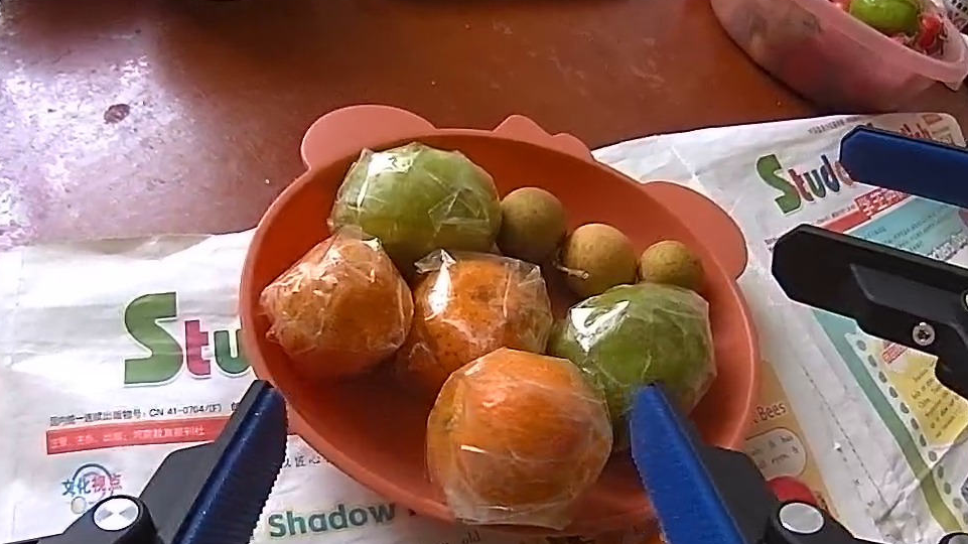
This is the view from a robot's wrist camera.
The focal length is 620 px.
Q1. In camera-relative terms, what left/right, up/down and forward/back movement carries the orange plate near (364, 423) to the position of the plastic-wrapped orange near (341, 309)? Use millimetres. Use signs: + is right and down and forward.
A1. (-3, -32, -11)

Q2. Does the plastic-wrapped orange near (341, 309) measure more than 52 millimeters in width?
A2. nope

